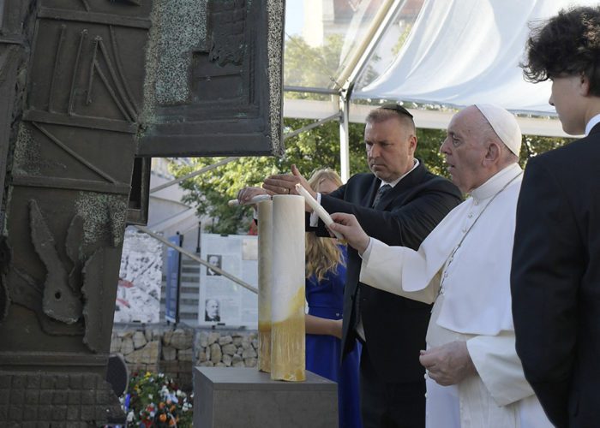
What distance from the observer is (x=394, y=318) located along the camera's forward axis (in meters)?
3.27

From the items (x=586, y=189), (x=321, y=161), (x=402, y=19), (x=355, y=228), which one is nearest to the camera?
(x=586, y=189)

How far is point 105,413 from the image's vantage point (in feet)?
8.05

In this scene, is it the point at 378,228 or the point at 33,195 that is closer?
the point at 33,195

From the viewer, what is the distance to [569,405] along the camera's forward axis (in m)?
1.77

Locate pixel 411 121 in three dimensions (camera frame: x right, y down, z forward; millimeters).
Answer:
(503, -417, 3604)

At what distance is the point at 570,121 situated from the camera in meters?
1.91

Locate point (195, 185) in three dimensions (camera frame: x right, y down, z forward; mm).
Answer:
(-2456, -672, 18609)

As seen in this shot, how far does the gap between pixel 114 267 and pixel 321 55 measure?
5.01 meters

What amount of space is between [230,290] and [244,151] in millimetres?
6562

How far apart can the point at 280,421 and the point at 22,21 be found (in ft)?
4.77

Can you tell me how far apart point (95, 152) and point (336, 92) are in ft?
17.0

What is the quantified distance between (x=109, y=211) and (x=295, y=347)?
736mm

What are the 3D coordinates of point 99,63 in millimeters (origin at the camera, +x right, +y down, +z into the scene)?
(-649, -486, 2568)

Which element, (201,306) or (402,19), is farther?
(201,306)

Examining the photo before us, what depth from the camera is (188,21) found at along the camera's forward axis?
2.71 metres

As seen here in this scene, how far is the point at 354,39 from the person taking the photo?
6.91 m

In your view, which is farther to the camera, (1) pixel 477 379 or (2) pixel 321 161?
(2) pixel 321 161

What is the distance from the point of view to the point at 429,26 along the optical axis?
649 centimetres

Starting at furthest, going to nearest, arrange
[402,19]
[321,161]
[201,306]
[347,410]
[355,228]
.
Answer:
1. [321,161]
2. [201,306]
3. [402,19]
4. [347,410]
5. [355,228]

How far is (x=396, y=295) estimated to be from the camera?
3.29 m

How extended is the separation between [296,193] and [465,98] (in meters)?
4.26

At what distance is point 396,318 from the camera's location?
129 inches
